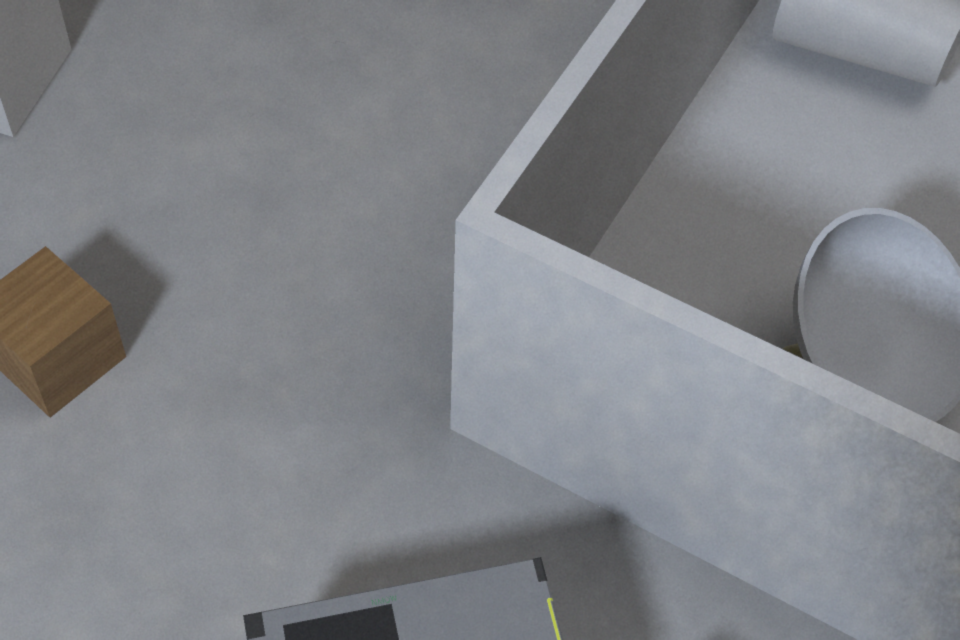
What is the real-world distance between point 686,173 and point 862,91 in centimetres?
11.9

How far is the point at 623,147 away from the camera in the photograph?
80.9cm

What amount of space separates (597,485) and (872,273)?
16.9cm

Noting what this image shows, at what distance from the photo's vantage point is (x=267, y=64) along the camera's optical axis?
36.18 inches

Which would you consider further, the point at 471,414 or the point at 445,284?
the point at 445,284

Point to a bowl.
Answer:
[883,309]

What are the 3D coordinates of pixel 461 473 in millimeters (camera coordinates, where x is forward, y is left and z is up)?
(782, 9, -73)

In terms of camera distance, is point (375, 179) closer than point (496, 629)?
No

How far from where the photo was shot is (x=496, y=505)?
77.3 cm

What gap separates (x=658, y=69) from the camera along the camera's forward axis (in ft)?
2.630

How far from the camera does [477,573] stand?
2.199ft

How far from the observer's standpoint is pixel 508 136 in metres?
0.896

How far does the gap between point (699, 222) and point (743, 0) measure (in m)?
0.139

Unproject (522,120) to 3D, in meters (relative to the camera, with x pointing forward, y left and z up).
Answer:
(0.902, -0.023, 0.110)

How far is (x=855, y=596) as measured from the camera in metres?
0.713

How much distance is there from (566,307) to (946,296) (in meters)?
0.227

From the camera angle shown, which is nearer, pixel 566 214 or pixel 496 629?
pixel 496 629

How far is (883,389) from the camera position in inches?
30.53
